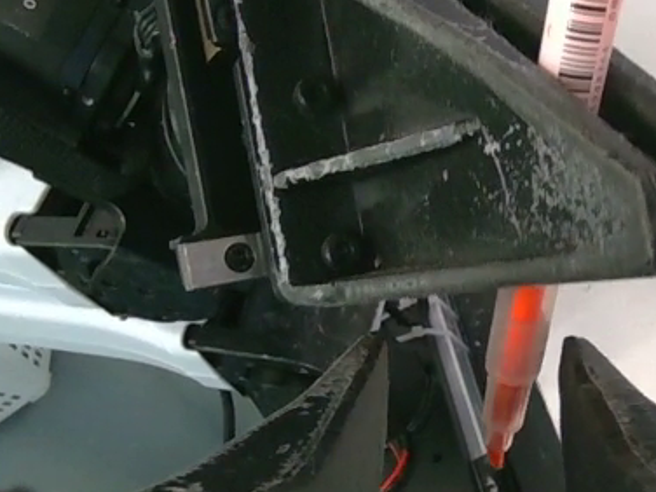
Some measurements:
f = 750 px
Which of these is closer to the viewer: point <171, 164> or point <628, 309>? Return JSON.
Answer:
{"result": "point <171, 164>"}
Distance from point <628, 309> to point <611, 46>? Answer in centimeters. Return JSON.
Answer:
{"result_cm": 33.0}
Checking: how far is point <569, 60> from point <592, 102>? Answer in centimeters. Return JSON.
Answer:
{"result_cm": 0.7}
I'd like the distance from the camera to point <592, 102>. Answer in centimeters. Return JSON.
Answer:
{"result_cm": 9.8}
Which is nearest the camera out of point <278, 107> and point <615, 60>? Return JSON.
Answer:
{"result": "point <615, 60>"}
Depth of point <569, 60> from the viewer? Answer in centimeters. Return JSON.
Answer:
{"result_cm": 9.6}
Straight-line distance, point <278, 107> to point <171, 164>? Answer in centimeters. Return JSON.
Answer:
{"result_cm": 12.2}
